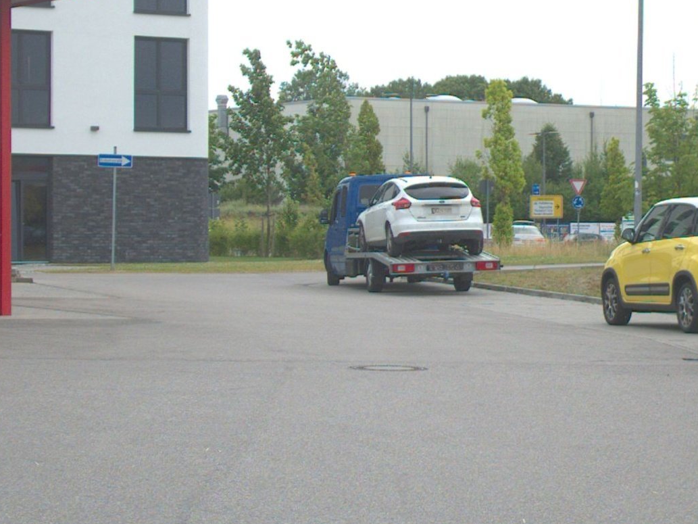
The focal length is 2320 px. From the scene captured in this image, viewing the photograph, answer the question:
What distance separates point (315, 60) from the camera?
223 feet

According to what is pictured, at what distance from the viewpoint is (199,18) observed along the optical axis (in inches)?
2506

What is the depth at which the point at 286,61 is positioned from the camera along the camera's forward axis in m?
73.9

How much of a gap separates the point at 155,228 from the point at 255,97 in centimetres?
1169

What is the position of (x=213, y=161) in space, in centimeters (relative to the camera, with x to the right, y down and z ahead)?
(-373, -273, 6381)

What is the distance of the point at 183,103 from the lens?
6354cm

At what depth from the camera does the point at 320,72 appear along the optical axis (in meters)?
67.6

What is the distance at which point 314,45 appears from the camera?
223 ft

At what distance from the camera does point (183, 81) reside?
6357 centimetres

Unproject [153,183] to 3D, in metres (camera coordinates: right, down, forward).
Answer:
(-5.29, -2.11, 62.88)

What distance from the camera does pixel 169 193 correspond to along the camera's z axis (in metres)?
63.2

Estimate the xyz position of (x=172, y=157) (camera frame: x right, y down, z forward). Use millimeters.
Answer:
(-4795, -2842, 63129)

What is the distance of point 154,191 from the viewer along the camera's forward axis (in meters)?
62.9
